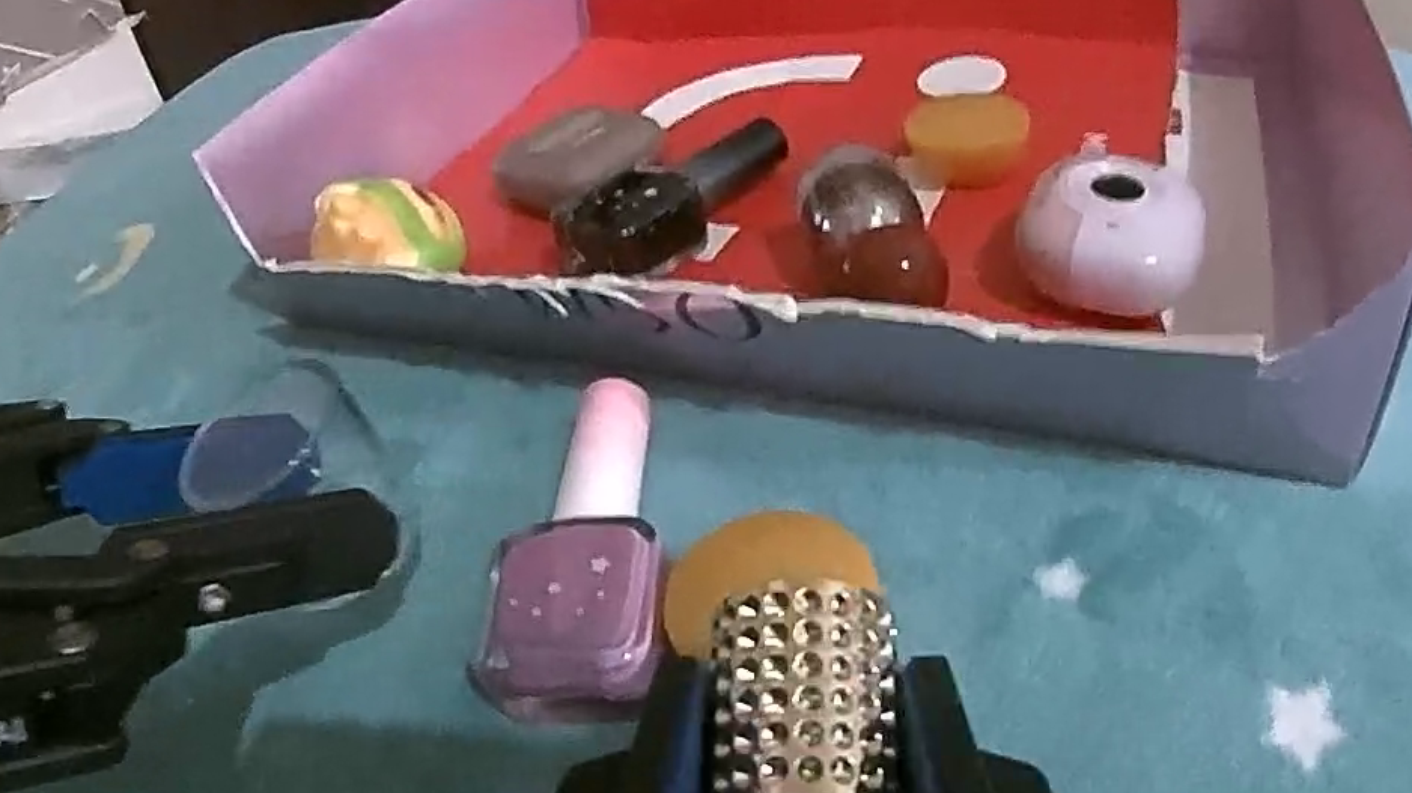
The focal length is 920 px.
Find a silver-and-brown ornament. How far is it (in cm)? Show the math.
Pixel: (873, 235)
Edge pixels: (814, 259), (922, 213)
Apparent size = √((922 - 814)² + (259 - 213)²) = 117 px
True size ≈ 2.9 cm
Distance = focal length · true size / apparent size = 920 · 2.9 / 117 = 22.8 cm
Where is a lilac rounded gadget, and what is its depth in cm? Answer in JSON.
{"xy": [1114, 240], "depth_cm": 19.6}
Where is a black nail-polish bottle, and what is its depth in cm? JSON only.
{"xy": [670, 197], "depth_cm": 24.2}
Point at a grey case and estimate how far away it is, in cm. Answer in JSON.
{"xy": [580, 152], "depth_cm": 27.8}
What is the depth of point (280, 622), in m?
0.189
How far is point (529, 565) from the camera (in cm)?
16.6
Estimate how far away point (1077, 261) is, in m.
0.199
